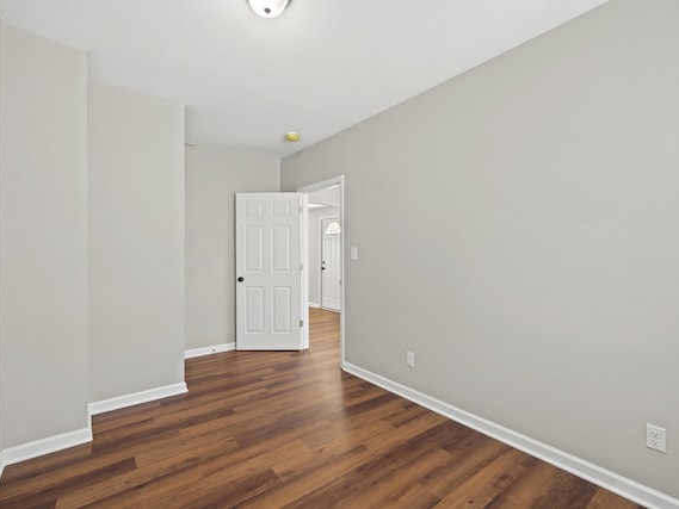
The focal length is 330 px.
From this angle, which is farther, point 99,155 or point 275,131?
point 275,131

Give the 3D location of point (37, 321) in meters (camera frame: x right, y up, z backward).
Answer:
(-1.88, -0.42, -2.03)

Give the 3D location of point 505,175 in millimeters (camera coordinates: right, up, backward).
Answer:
(1107, 527, -2260)

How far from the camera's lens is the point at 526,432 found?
2.15 metres

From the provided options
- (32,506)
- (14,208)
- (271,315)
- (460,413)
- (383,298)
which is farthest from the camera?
(271,315)

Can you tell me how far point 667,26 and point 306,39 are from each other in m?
1.85

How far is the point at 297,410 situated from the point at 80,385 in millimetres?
1511

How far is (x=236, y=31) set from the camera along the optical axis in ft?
6.57

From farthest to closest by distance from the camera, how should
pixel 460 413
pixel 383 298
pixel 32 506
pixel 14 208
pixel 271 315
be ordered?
pixel 271 315 > pixel 383 298 > pixel 460 413 > pixel 14 208 > pixel 32 506

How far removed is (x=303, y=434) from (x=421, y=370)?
3.59 feet

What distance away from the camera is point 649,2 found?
1.68 metres

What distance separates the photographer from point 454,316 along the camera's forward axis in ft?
8.40

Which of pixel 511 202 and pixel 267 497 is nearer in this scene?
pixel 267 497

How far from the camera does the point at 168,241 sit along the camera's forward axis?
2873mm

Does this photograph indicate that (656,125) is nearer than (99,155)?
Yes

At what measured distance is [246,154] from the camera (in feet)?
14.4

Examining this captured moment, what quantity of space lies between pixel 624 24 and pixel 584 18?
0.70 feet

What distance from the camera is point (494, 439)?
7.45 feet

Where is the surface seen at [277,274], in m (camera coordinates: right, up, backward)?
(-0.79, -0.26, -4.22)

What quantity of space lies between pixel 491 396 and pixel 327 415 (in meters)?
1.19

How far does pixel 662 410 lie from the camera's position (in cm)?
166

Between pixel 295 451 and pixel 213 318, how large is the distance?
2.47m

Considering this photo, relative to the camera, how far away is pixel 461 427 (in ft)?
7.96
